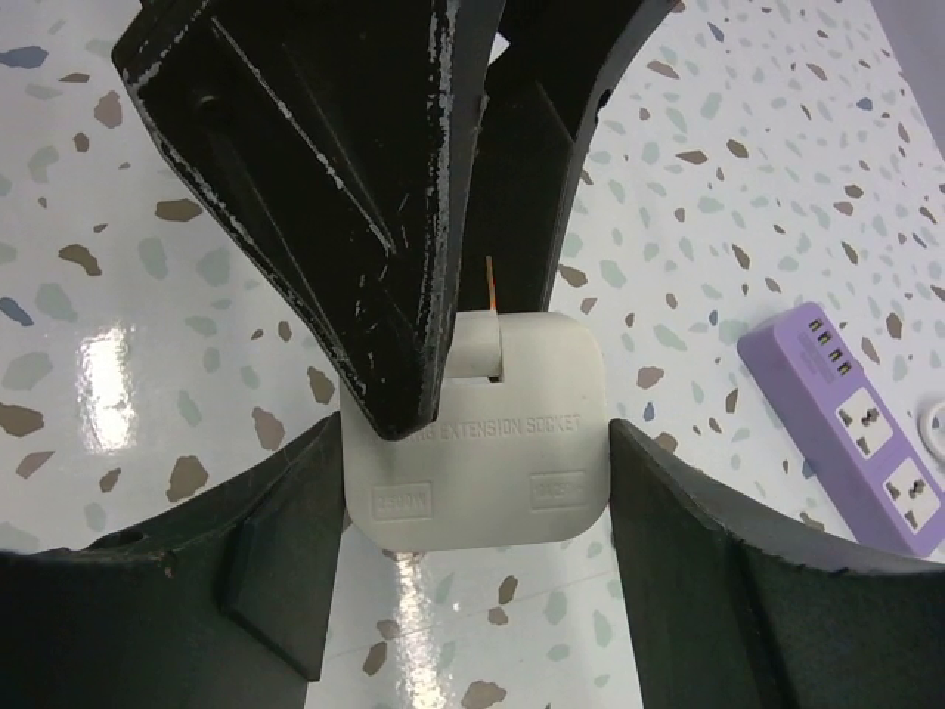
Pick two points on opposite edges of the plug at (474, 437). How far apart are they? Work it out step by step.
Physical span: about 5.6 cm
Endpoints: (466, 312), (482, 546)
Span in pixels = sqrt((482 - 466)^2 + (546 - 312)^2) = 235 px
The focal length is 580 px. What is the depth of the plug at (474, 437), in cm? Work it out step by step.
Distance from the camera = focal length * physical span / span in pixels = 580 * 5.6 / 235 = 13.8 cm
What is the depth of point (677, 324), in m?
0.36
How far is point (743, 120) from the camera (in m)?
0.43
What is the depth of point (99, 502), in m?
0.23
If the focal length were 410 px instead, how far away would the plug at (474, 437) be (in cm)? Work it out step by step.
Distance from the camera = focal length * physical span / span in pixels = 410 * 5.6 / 235 = 9.8 cm
